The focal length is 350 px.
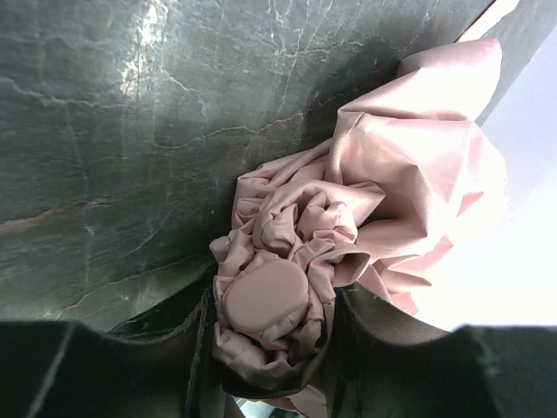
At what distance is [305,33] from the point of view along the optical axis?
0.330 feet

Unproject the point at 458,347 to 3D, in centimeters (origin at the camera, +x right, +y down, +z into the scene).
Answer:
(1.9, 1.5, 3.7)

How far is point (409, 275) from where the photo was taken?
0.16m

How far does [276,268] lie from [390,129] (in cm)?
6.7

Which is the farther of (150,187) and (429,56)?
(429,56)

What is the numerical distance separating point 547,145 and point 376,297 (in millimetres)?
759

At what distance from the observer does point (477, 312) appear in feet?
2.43

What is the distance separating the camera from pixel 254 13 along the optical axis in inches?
3.22

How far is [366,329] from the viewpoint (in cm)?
6.5

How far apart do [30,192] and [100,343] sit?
42 mm

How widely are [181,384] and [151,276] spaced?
59 millimetres

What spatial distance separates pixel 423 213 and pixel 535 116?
715mm

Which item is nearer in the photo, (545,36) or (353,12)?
(353,12)

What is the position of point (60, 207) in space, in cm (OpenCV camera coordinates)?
(-4.6, 0.0, 7.3)

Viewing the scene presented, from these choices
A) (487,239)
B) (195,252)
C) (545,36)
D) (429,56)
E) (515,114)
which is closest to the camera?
(195,252)

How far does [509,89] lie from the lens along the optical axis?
67.9cm

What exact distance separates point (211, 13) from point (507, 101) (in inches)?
30.79

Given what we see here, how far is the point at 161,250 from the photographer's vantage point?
0.363 ft

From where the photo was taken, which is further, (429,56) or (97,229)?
(429,56)

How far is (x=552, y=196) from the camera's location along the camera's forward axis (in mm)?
663

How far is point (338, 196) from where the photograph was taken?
122 millimetres

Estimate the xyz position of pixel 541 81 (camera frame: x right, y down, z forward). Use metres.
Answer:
(0.492, -0.239, 0.653)

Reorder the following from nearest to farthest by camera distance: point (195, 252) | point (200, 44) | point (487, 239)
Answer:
point (200, 44)
point (195, 252)
point (487, 239)
